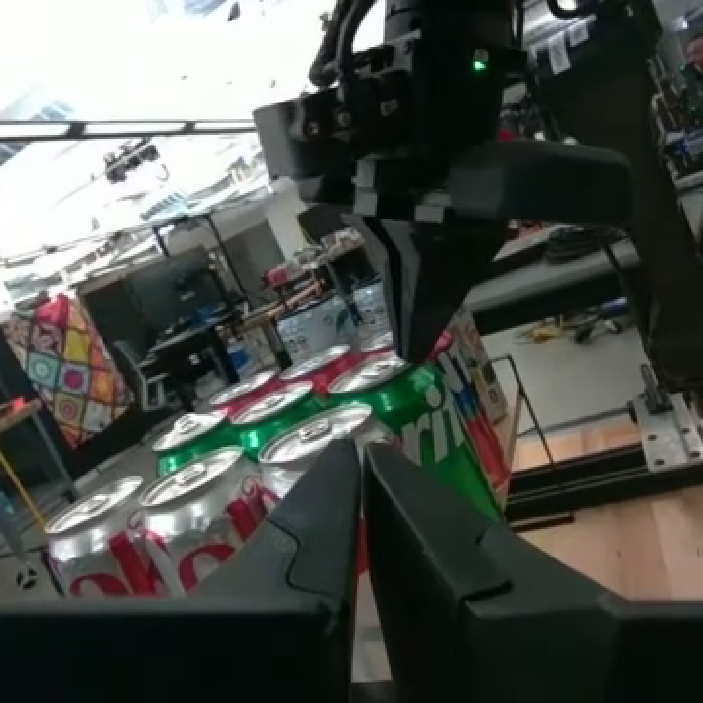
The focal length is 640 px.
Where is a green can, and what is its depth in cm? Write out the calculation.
Location: (286, 407)
Edge pixels: (239, 441), (313, 386)
Apparent span = sqrt((313 - 239)^2 + (441 - 386)^2) = 92 px
Real span ≈ 5.3 cm
Depth = focal length * real span / apparent span = 640 * 5.3 / 92 = 36.9 cm
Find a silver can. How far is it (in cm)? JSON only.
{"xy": [98, 559], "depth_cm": 30.3}
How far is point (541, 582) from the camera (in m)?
0.060
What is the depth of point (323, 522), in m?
0.074
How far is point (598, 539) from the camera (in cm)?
56.3
